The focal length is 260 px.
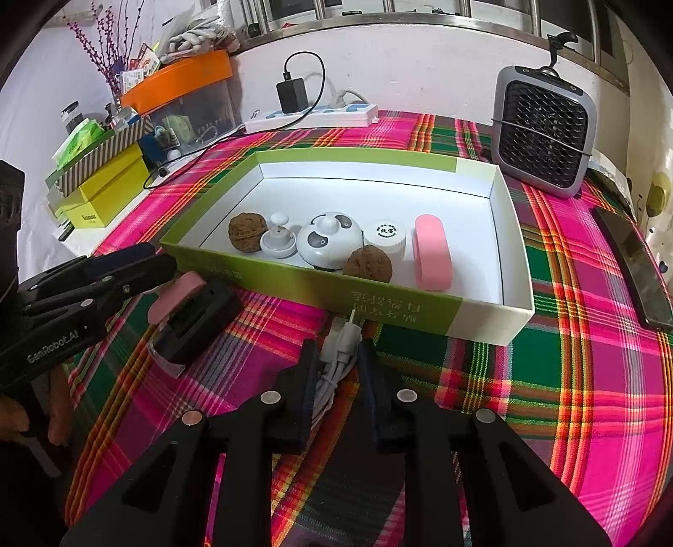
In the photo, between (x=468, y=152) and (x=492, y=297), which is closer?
(x=492, y=297)

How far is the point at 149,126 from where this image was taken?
13.17 inches

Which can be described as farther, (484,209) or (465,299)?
(484,209)

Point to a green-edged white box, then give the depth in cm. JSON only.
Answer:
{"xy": [390, 308], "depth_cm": 12.5}

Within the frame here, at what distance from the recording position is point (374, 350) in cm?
10.8

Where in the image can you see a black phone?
[639,268]

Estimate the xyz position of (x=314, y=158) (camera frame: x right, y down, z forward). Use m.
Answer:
(-0.020, -0.120, 0.231)

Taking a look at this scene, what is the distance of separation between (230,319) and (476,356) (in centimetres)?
14.4

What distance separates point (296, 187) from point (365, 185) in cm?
6.9

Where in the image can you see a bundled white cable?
(338, 358)

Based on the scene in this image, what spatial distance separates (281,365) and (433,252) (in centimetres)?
10.3

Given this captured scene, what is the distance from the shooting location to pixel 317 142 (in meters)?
0.33

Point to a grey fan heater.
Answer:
(544, 131)

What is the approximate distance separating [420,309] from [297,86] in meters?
0.46

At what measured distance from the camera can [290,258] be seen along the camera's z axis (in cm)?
17.6

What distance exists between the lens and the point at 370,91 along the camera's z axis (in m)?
0.41

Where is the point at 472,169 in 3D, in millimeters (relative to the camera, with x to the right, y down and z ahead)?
(117, -96, 183)

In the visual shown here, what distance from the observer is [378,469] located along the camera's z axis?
92 millimetres

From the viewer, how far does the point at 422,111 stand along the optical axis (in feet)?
1.32

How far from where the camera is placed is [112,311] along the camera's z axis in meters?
0.10

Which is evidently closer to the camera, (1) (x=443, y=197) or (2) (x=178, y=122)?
(1) (x=443, y=197)

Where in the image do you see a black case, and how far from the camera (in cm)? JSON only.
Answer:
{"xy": [198, 320], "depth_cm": 13.5}
